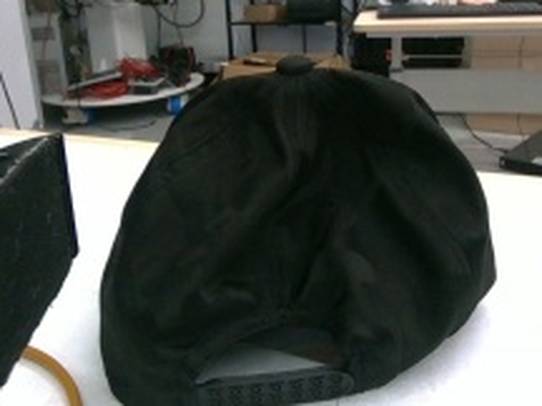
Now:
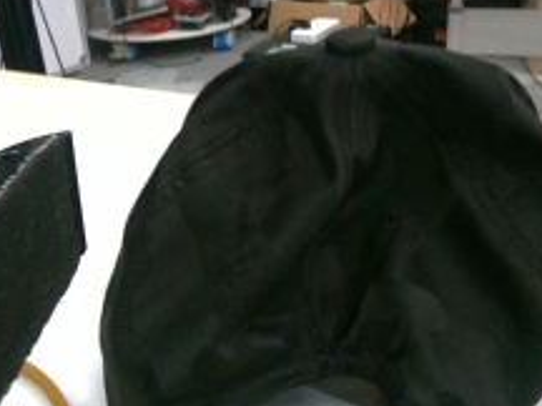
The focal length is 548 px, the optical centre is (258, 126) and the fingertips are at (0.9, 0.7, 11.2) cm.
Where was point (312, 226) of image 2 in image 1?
[271, 199]
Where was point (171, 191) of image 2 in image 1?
[161, 180]
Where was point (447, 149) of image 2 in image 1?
[370, 147]
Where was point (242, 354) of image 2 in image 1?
[220, 301]
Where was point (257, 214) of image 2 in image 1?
[227, 194]
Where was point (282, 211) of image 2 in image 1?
[247, 190]
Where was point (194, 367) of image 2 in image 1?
[184, 307]
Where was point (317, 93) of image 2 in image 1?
[271, 102]
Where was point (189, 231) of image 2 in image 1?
[175, 209]
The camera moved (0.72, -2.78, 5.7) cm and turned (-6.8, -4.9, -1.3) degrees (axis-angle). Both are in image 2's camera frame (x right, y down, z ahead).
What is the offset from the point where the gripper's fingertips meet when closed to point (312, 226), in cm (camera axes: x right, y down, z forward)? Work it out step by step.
Same point in image 1: (271, 199)
Lens distortion: small
With the camera's turn undone = (271, 199) rotated by (6.8, 4.9, 1.3) degrees = (317, 135)
Disparity in y = 135 − 226 = -91 px
Pixels from centre = 135 − 126 = 9 px
Depth = (focal length × move down − pixels from centre × move ahead) / disparity = (548 × (-2.78) − 9 × 5.7) / (-91) = (-1523.44 − 51.3) / (-91) = -1574.74 / (-91) = 17.3 cm
Right of the camera = (x − centre x) × depth / focal length = (312 − 258) × 17.3 / 548 = 1.7 cm
Down from the camera = (y − centre y) × depth / focal length = (226 − 126) × 17.3 / 548 = 3.2 cm
From the fingertips = (right, down, depth) − fingertips = (1.7, 3.2, 17.3) − (0.9, 0.7, 11.2) = (0.8, 2.5, 6.1) cm
Is that point where the fingertips would close? no
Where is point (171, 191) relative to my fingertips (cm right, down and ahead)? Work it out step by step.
Same point in image 1: (161, 180)
Lens distortion: small
With the camera's turn undone = (161, 180) rotated by (6.8, 4.9, 1.3) degrees = (209, 113)
Disparity in y = 113 − 191 = -78 px
Pixels from centre = 113 − 126 = -13 px
Depth = (focal length × move down − pixels from centre × move ahead) / disparity = (548 × (-2.78) − (-13) × 5.7) / (-78) = (-1523.44 − (-74.1)) / (-78) = -1449.34 / (-78) = 18.6 cm
Right of the camera = (x − centre x) × depth / focal length = (171 − 258) × 18.6 / 548 = -3.0 cm
Down from the camera = (y − centre y) × depth / focal length = (191 − 126) × 18.6 / 548 = 2.2 cm
From the fingertips = (right, down, depth) − fingertips = (-3.0, 2.2, 18.6) − (0.9, 0.7, 11.2) = (-3.9, 1.5, 7.4) cm
Is that point where the fingertips would close? no
